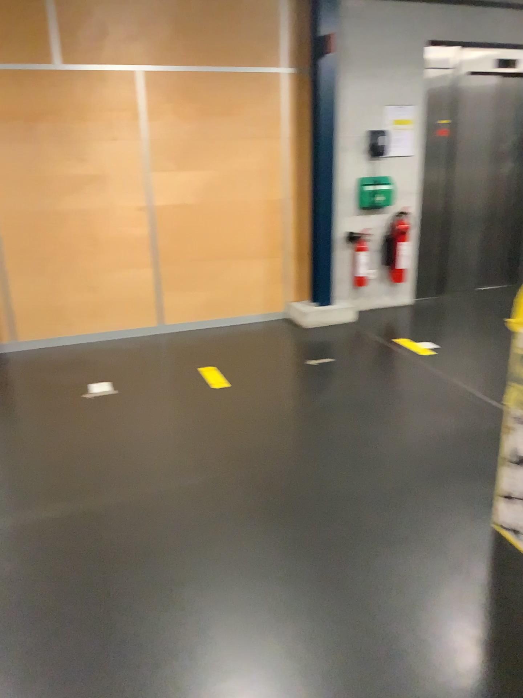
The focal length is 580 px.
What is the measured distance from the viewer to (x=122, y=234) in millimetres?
4621

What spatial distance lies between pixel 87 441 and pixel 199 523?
995 mm

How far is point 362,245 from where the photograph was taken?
16.2 feet

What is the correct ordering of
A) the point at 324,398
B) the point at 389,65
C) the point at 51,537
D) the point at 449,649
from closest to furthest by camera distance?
the point at 449,649 < the point at 51,537 < the point at 324,398 < the point at 389,65

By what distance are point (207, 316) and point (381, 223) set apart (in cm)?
168

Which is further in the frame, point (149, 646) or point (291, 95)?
point (291, 95)

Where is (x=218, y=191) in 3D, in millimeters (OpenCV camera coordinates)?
(-349, -1236, 4766)

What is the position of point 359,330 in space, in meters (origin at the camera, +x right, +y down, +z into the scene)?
(0.82, -0.09, 4.79)

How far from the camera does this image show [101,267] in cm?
464

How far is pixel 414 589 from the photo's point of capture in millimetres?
1995

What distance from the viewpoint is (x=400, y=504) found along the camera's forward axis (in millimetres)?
2471

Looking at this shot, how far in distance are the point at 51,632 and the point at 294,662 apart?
2.56 feet

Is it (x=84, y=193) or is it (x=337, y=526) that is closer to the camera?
(x=337, y=526)

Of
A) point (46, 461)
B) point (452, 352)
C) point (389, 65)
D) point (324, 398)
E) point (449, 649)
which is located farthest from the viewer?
point (389, 65)

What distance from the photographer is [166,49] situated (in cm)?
438

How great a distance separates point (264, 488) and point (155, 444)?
2.37 feet

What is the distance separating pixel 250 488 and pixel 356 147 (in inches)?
123

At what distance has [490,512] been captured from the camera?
7.52 ft

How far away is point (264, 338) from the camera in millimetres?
4711

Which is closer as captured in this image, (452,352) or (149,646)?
(149,646)

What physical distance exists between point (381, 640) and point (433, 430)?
150 cm

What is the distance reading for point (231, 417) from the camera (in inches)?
132

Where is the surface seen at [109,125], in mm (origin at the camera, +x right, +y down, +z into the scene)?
(-1143, -1628, 4375)
